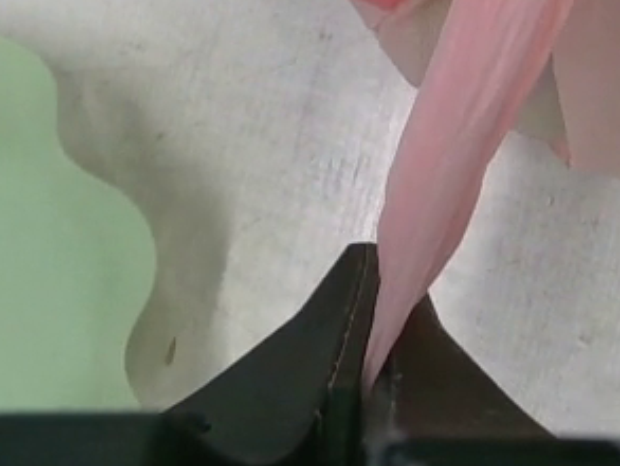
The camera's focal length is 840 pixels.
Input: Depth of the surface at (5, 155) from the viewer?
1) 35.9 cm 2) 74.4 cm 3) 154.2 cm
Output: 1) 35.9 cm
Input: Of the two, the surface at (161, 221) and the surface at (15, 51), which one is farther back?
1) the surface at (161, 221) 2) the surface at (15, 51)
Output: 1) the surface at (161, 221)
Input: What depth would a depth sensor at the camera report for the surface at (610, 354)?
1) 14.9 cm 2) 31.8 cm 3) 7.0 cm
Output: 2) 31.8 cm
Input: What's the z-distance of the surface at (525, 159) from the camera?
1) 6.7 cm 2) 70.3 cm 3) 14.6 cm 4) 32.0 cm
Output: 4) 32.0 cm
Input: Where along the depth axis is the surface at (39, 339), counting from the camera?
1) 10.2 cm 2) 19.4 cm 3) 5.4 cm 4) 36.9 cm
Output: 4) 36.9 cm
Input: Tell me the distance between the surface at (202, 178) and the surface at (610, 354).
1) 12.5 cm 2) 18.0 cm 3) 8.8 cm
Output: 2) 18.0 cm
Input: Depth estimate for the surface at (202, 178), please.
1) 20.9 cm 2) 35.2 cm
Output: 2) 35.2 cm
